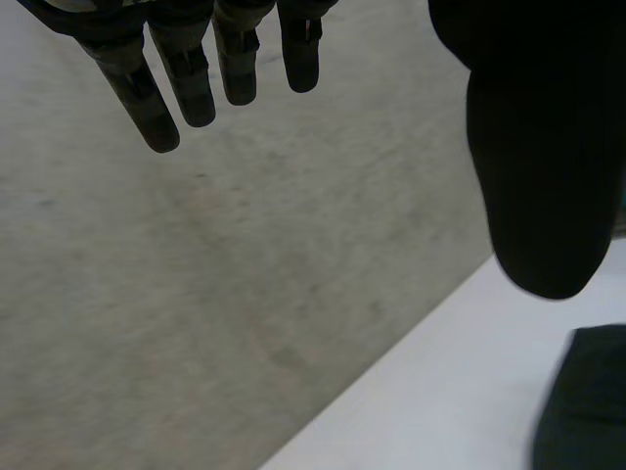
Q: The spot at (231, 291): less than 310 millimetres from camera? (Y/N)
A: N
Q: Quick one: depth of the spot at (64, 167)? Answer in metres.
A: 0.555 metres
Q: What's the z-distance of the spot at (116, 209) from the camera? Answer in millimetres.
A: 570 millimetres
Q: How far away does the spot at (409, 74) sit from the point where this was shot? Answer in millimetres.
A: 838 millimetres
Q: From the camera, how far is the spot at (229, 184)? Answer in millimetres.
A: 641 millimetres
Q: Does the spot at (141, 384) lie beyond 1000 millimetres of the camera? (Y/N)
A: N
